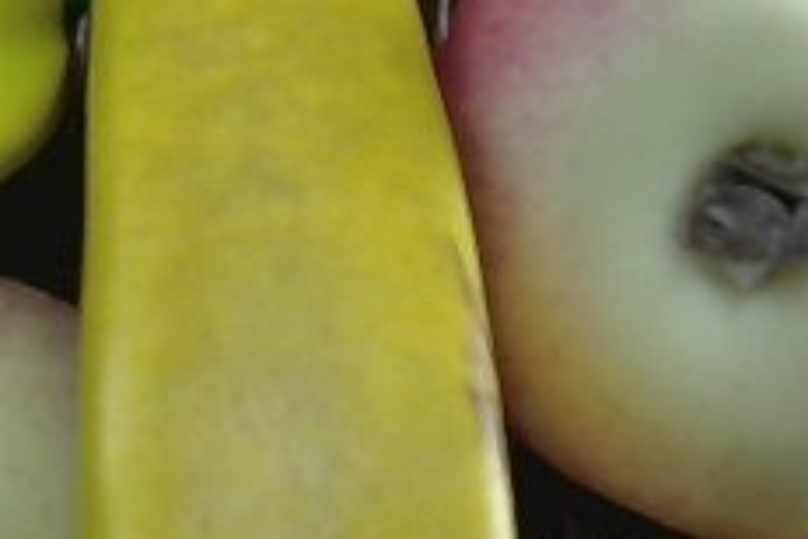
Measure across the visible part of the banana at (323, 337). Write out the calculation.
Actual size: about 3.3 cm
Edges: (83, 340), (486, 336)
Apparent size = sqrt((486 - 83)^2 + (340 - 336)^2) = 403 px
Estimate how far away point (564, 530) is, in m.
0.203
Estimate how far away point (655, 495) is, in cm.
16.1
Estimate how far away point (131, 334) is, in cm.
13.3
